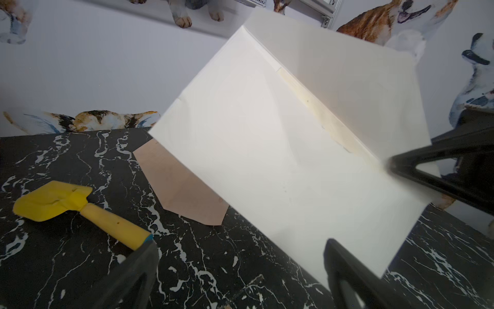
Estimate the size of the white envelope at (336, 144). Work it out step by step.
Real span ≈ 20.8 cm
Edges: (223, 46), (419, 216)
Span in the image = √((419 - 223)² + (216 - 46)²) = 259 px
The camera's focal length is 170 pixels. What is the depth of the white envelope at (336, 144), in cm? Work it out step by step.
Distance from the camera = focal length × real span / span in the image = 170 × 20.8 / 259 = 13.7 cm
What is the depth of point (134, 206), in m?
0.285
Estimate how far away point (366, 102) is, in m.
0.137
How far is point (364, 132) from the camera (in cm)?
14.3
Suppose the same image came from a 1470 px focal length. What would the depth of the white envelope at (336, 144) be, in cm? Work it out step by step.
Distance from the camera = focal length × real span / span in the image = 1470 × 20.8 / 259 = 118.1 cm
